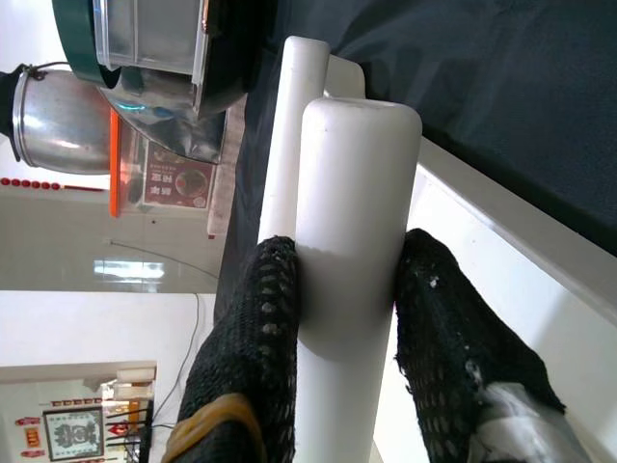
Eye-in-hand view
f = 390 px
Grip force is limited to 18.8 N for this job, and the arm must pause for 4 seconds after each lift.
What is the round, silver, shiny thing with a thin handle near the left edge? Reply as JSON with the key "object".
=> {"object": "metal pot"}
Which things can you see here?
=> A white cylinder, black mesh-covered gripper fingers, dark cloth, a metal pot, clear plastic containers, a cable and a framed picture on the wall.
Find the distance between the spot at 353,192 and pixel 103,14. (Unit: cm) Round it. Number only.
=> 62
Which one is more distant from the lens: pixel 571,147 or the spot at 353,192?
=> pixel 571,147
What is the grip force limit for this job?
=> The grip force limit is 18.8 N.
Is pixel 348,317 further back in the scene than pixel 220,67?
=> no
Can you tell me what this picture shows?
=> A gripper with black mesh-covered fingers holds a smooth white cylinder in a room that appears turned on its side, with containers and a metal pot in the background.
